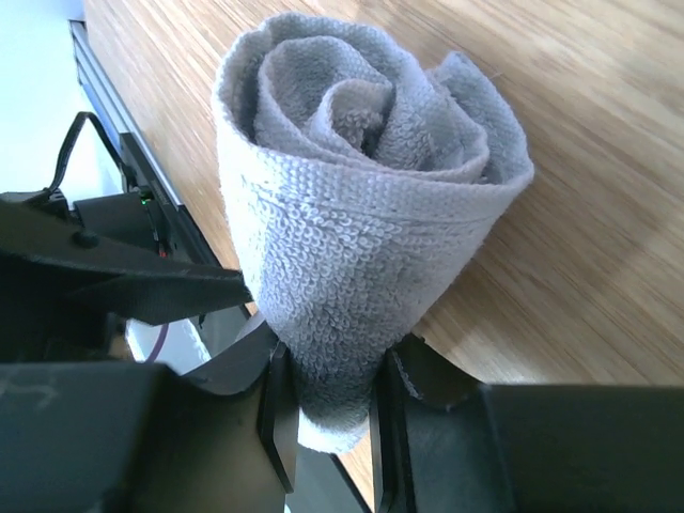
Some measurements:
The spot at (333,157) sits 73 mm from the camera.
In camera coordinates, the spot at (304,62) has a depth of 89 mm.
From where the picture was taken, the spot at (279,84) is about 86 mm away.
